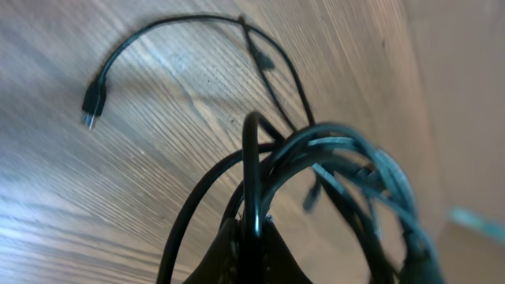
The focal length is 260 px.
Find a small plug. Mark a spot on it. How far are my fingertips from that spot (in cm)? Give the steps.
Where the fingertips would meet: at (250, 233), depth ≈ 9.5 cm
Small plug: at (93, 103), depth ≈ 23.1 cm
Ahead = object depth - fingertip depth = 23.1 - 9.5 = 13.6 cm
Right of the fingertips ≈ -14.4 cm
Down from the fingertips ≈ -6.9 cm
Distance = √(ahead² + right² + down²) = √(13.6² + (-14.4)² + (-6.9)²) = 21.0 cm
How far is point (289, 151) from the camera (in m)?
0.108
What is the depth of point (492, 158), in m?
0.557
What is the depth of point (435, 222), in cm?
79.0
